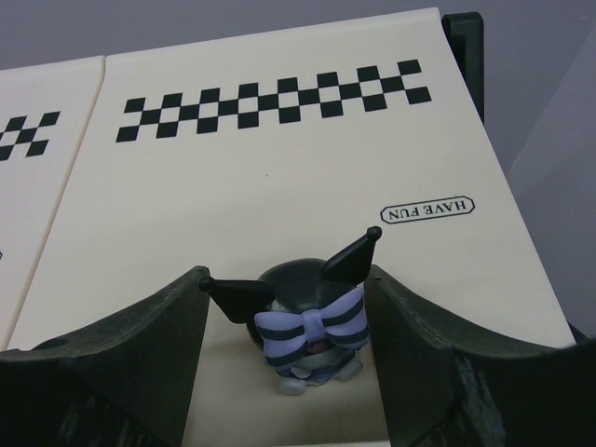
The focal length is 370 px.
closer to camera (the dark pointed-eared toy at pixel (x=312, y=326) vs the board at pixel (x=279, y=168)): The dark pointed-eared toy
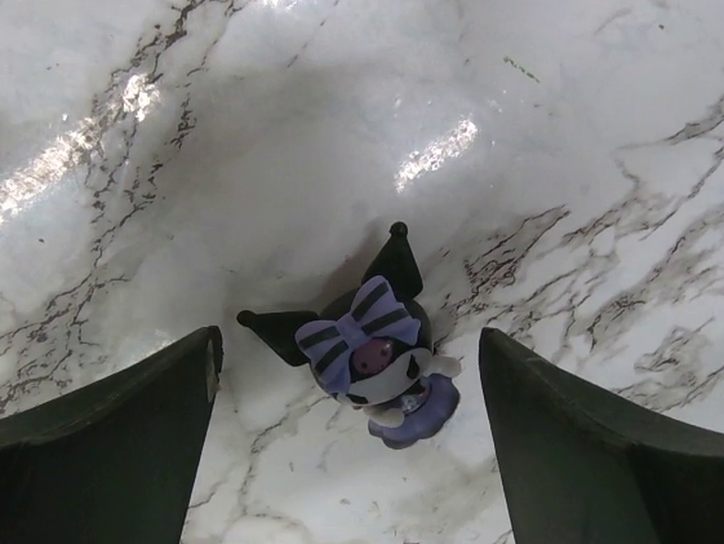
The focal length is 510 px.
closer to camera (the surface at (x=332, y=259) vs the surface at (x=47, y=145)): The surface at (x=47, y=145)
